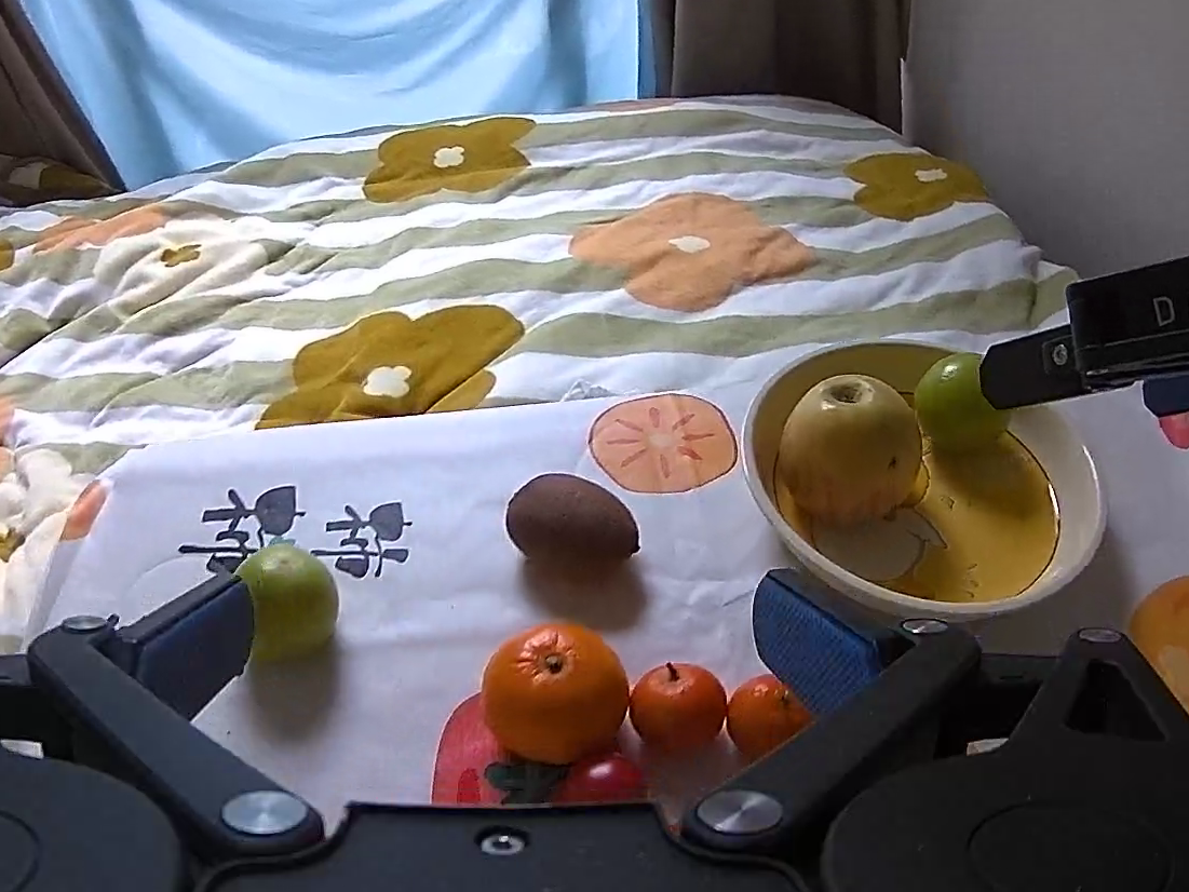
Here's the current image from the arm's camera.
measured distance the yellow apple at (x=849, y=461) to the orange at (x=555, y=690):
16.9 centimetres
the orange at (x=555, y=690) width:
5.6 centimetres
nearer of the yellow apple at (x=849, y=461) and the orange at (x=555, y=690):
The orange
